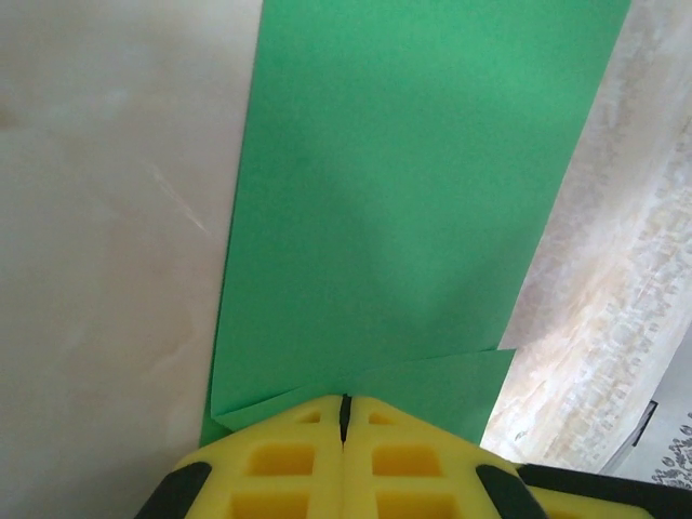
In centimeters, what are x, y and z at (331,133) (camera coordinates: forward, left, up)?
(6.4, 0.1, 2.0)

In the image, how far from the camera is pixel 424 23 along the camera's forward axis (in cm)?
6.7

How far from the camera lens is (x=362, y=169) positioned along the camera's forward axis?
0.071 metres

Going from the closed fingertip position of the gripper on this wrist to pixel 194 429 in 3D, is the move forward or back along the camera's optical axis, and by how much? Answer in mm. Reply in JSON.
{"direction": "back", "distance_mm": 23}

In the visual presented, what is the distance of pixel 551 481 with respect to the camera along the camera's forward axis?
0.318ft

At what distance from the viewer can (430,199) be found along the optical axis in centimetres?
8.6

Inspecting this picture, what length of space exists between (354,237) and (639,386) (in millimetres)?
458

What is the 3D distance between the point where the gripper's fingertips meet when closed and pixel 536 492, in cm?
4.8

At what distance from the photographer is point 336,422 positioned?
0.254 ft

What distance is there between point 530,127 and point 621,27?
1.69 inches

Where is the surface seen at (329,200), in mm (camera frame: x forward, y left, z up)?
(69, 2, 10)

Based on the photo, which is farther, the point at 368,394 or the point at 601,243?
the point at 601,243

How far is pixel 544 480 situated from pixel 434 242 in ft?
0.201

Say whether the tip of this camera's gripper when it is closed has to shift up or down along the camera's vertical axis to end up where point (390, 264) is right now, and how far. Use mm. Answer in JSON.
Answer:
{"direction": "up", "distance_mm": 34}

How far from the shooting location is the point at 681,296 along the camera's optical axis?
0.361 meters

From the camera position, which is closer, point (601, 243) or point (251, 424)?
point (251, 424)

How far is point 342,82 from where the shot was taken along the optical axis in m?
0.062

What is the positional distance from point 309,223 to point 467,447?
0.044 metres

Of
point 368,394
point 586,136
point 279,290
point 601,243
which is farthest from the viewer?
point 601,243

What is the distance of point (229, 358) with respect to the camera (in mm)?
69

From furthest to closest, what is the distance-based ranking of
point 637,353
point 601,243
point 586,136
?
point 637,353, point 601,243, point 586,136

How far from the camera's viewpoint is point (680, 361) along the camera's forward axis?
55.7cm

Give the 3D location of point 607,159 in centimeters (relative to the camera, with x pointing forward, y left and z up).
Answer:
(13.8, -8.8, 3.4)

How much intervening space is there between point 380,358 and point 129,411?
0.173 feet

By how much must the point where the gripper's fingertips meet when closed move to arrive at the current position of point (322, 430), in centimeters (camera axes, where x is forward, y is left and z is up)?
(-1.9, 0.4, 0.5)

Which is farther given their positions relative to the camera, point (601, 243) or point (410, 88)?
point (601, 243)

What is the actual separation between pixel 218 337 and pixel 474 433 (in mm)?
118
